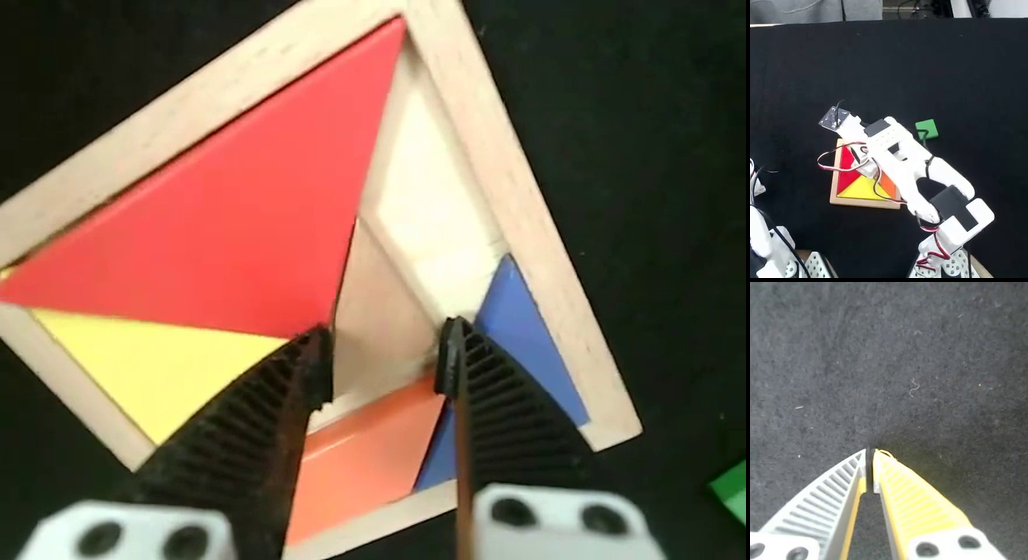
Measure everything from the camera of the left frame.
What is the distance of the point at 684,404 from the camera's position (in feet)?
0.46

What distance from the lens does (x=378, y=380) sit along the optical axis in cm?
13.6

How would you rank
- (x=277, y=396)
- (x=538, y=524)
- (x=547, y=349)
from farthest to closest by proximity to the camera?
(x=547, y=349), (x=277, y=396), (x=538, y=524)

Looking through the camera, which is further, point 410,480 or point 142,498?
point 410,480

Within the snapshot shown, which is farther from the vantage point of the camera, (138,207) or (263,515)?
(138,207)

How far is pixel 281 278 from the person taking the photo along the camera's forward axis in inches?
4.76

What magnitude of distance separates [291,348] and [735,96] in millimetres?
106

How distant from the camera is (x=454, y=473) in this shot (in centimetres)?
14.0

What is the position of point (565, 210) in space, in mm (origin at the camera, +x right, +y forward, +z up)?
(44, 117, 13)

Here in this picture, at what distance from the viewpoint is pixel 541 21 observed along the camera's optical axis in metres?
0.10

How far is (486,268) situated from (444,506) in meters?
0.07

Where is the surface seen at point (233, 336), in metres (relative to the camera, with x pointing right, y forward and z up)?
(-0.032, 0.128, -0.016)

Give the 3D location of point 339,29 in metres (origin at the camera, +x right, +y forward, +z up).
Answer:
(-0.005, 0.098, 0.045)

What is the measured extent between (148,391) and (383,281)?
2.59 inches

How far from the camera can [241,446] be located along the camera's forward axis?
0.09 meters

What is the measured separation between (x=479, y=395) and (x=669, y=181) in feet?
0.20

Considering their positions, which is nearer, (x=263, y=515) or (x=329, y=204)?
(x=263, y=515)

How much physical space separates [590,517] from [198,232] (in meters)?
0.09

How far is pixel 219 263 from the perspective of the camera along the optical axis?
0.387 ft

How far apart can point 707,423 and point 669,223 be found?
61mm

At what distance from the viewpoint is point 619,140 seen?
0.11 m

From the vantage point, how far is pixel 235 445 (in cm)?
9.1

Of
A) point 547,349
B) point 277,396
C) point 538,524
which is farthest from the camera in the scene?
point 547,349
